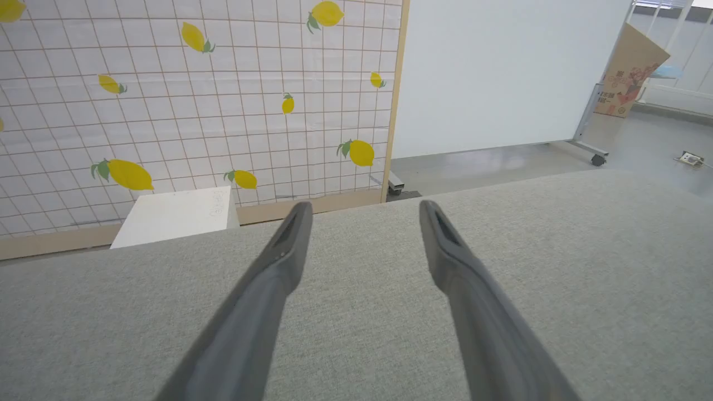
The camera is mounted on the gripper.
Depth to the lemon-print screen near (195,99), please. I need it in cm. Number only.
61.0
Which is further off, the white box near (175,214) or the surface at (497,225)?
white box near (175,214)
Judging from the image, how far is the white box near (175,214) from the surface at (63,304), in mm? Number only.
488
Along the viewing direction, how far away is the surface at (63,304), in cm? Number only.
19.0
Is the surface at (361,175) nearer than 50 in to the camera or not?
Yes.
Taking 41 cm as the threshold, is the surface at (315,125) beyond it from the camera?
Yes.
